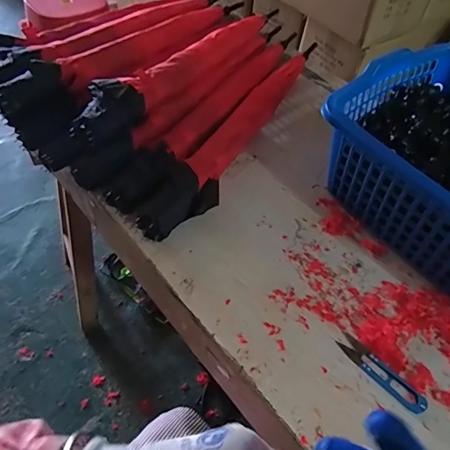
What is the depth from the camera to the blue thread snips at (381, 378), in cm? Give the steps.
Edges: (336, 340), (421, 413)
Real size parallel to the image plane: about 13.3 cm
Apparent size = sqrt((421 - 336)^2 + (413 - 340)^2) = 112 px
Focal length: about 400 px
Distance = focal length * real size / apparent size = 400 * 13.3 / 112 = 47.5 cm
